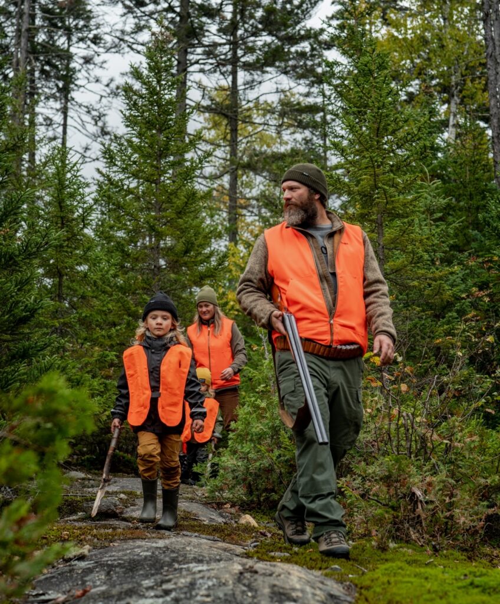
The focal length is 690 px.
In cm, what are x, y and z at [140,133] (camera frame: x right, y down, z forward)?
(-204, -313, 1273)

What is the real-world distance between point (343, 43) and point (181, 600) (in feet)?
34.4

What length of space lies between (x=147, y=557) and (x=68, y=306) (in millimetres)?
7236

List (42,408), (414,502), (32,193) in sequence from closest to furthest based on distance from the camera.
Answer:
(42,408), (414,502), (32,193)

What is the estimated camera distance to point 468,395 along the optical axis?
8148 mm

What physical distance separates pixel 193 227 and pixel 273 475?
6.85 metres

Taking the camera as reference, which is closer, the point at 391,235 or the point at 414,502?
the point at 414,502

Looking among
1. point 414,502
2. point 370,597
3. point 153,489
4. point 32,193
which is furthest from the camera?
point 32,193

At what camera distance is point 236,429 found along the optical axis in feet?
26.9

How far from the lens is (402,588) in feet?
10.8

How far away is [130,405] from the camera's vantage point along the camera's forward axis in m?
5.86

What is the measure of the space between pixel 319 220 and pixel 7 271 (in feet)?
12.8

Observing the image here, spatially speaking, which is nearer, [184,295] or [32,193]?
[32,193]

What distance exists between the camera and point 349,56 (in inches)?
442

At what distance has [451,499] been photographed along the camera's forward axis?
5.07 meters

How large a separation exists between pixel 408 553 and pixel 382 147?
6.75 metres

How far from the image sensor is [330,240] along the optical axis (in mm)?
4926

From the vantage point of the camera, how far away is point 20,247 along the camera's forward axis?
7223mm

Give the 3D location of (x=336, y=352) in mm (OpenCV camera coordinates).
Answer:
(578, 338, 4590)

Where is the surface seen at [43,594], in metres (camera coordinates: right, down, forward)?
(-0.95, 1.35, 3.16)

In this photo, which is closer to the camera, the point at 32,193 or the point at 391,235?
the point at 32,193

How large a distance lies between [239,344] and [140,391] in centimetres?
412

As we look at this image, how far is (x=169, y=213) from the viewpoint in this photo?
1264 cm
